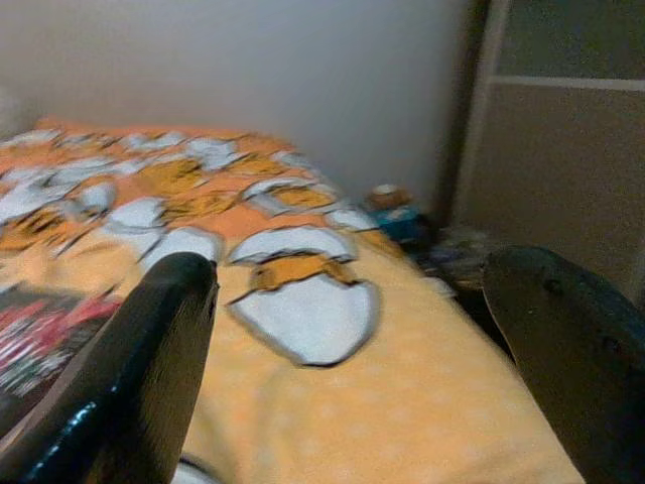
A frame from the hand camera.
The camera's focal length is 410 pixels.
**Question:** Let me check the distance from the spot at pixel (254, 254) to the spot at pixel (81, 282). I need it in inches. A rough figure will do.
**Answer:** around 7 inches

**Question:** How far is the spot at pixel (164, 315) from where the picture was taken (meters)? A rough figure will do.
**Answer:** around 0.07 meters

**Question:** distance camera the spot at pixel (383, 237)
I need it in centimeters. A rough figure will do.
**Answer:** around 55 centimeters

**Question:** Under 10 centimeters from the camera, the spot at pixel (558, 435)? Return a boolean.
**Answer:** true

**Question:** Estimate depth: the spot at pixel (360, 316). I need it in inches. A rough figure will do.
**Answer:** around 14 inches

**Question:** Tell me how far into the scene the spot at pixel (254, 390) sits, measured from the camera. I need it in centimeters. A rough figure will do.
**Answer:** around 28 centimeters

